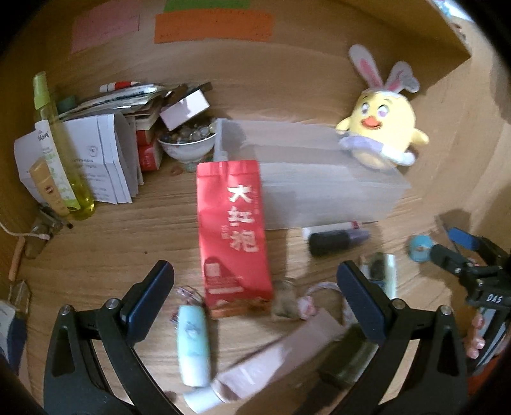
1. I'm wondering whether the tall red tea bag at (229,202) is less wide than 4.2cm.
no
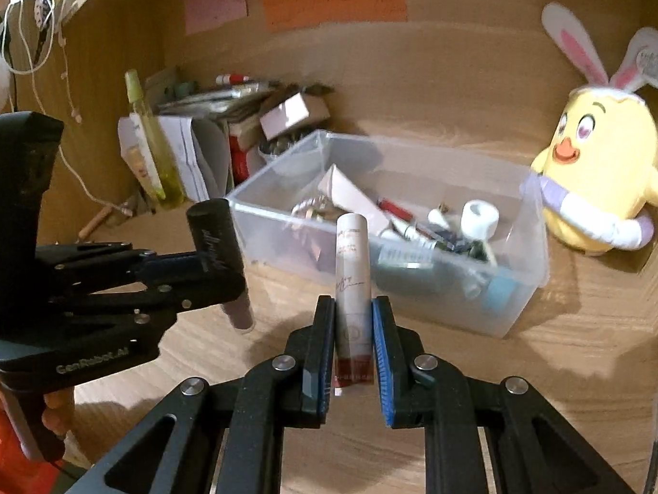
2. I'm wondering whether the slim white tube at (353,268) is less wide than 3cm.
yes
